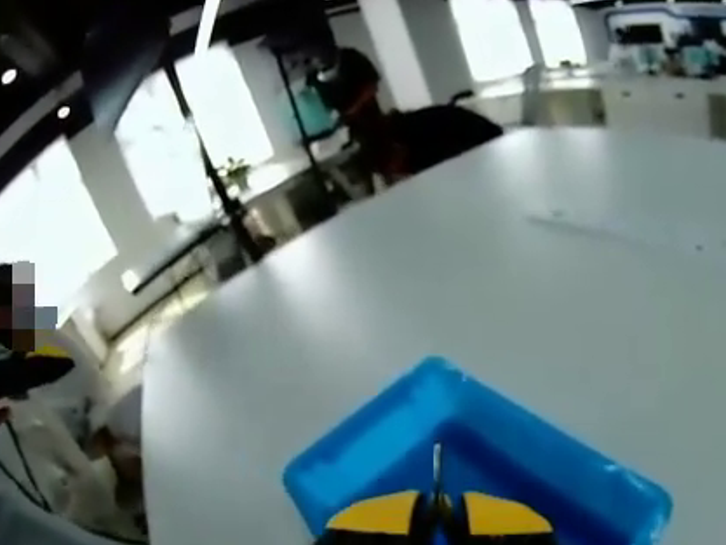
Is the spot at column 383, row 305 or is the spot at column 599, row 281 the farther one from the camera?
the spot at column 383, row 305
I need to know which is nearer the camera, the spot at column 643, row 28 or the spot at column 652, row 279.
the spot at column 652, row 279
The spot at column 653, row 528 or the spot at column 369, row 40, which one's closer?
the spot at column 653, row 528
What's the camera's distance to the spot at column 632, row 364? A rough figure will do.
21 centimetres
